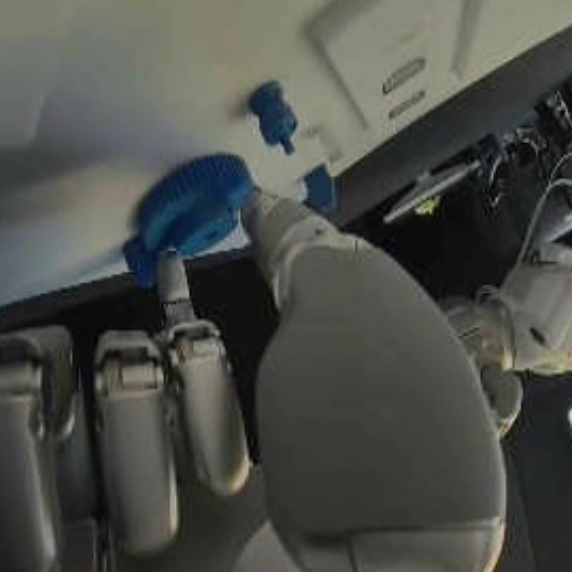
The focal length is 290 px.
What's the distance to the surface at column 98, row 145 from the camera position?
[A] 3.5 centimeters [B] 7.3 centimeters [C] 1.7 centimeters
[B]
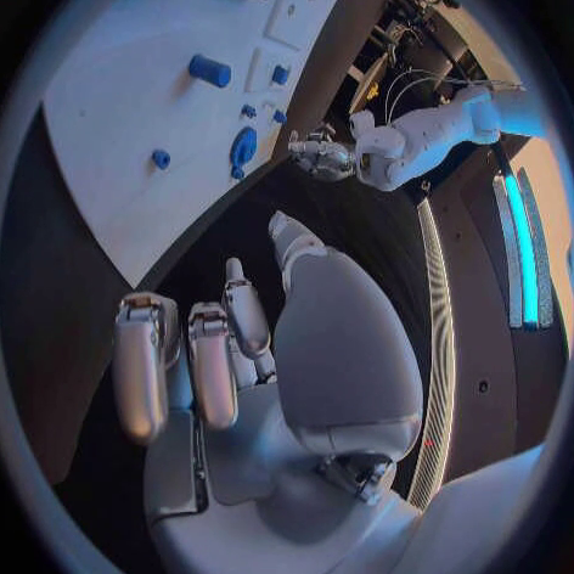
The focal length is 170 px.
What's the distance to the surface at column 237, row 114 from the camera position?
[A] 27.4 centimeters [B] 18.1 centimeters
[B]
